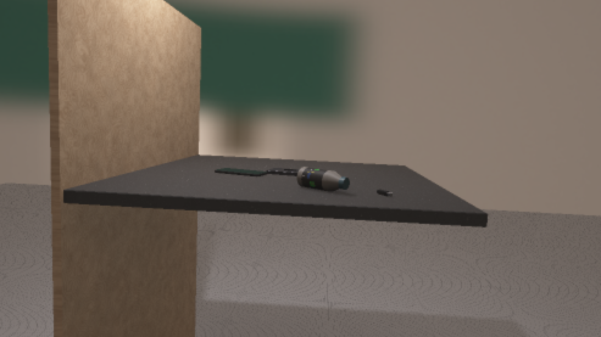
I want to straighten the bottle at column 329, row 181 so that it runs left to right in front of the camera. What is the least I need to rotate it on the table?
About 40°.

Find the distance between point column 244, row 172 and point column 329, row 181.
About 347 mm.

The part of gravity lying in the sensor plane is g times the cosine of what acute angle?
About 7°.

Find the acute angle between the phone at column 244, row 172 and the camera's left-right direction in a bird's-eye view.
About 20°.

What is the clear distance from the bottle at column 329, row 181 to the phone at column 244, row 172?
About 191 mm.

